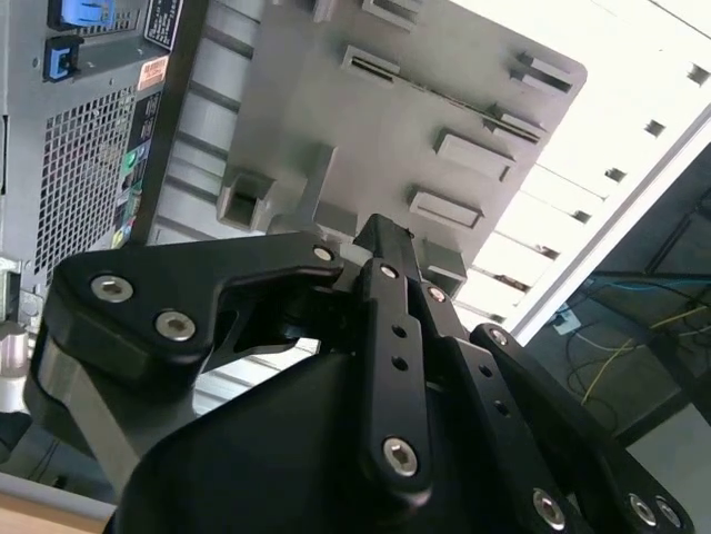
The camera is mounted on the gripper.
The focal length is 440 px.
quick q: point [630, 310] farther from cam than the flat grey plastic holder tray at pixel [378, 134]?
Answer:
Yep.
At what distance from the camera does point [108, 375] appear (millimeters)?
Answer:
72
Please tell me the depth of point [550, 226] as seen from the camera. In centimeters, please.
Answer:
36.2
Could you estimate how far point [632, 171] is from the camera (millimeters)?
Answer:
335
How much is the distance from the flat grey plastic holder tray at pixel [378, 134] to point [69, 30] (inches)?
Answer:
7.7
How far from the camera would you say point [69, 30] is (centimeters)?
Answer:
17.9
